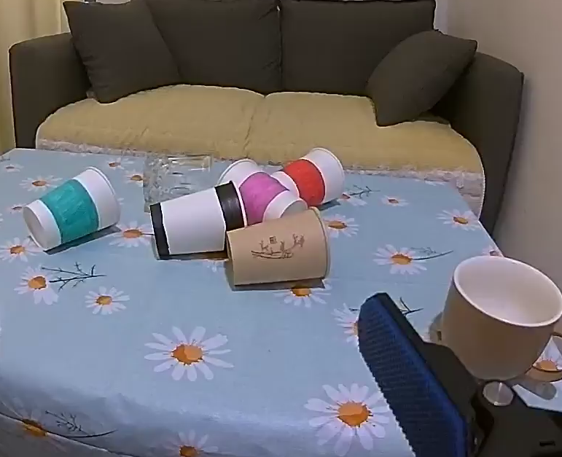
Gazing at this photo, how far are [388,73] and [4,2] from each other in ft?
4.025

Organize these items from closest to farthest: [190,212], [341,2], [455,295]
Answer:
[455,295] → [190,212] → [341,2]

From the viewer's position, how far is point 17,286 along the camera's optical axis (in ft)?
1.226

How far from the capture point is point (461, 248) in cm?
51.7

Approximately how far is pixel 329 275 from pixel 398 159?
0.623m

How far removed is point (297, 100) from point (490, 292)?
1047 millimetres

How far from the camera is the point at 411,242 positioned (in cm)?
52.6

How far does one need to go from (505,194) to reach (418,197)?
0.542 meters

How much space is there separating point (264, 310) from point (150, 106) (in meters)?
0.900

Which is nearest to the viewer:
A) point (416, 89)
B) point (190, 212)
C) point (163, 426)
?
point (163, 426)

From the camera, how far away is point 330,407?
0.971 feet

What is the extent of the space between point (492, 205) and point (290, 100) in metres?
0.646

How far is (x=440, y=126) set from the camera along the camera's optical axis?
1125 mm

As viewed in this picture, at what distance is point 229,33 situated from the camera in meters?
1.380

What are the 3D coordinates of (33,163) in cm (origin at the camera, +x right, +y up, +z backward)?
(-41.5, 10.5, -66.6)

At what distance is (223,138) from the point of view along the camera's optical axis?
102.6 centimetres

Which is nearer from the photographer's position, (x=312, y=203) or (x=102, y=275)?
(x=102, y=275)

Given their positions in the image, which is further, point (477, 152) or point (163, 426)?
point (477, 152)

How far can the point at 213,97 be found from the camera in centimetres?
127.0

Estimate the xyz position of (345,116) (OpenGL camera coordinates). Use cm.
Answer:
(17.4, 28.4, -113.9)

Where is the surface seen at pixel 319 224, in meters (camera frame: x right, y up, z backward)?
(0.035, 0.004, -0.408)

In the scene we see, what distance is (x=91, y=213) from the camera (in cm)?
44.7

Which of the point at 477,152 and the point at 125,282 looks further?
the point at 477,152
